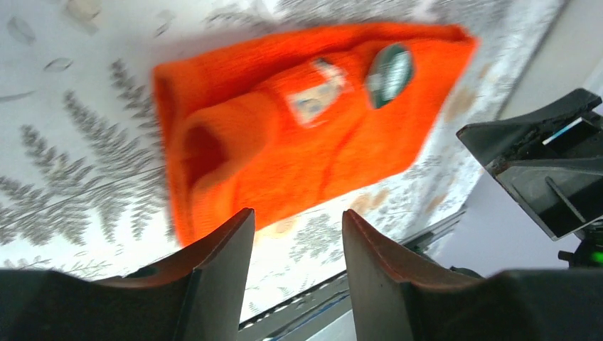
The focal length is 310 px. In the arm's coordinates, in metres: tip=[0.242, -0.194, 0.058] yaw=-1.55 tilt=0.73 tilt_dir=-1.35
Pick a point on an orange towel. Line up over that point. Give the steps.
Orange towel: pixel (281, 172)
Where the gripper would land: (253, 174)
Offset right in the picture ≈ 0.020 m
Offset up in the picture ≈ -0.009 m
Picture right, in the arm's axes = (cos(yaw), sin(yaw)) = (cos(-1.55), sin(-1.55)) = (0.021, -1.000)
Picture up, in the arm's axes = (-sin(yaw), cos(yaw)) = (1.000, 0.021)
Move = offset right × picture right + offset up × picture up = 0.020 × (0.021, -1.000) + (-0.009) × (1.000, 0.021) = (-0.009, -0.020) m
Target = tip + move = (0.242, -0.194) + (-0.009, -0.020) = (0.233, -0.214) m
Distance to move = √((-0.009)² + (-0.020)²) = 0.022 m
Lined up before moving (within 0.02 m)? 0.022 ≥ 0.02, so no
